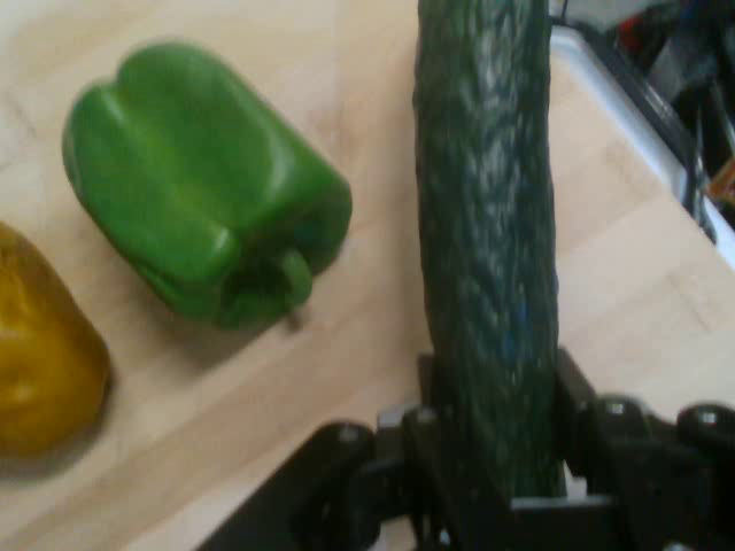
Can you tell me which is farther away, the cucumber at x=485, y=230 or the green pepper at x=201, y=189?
The green pepper
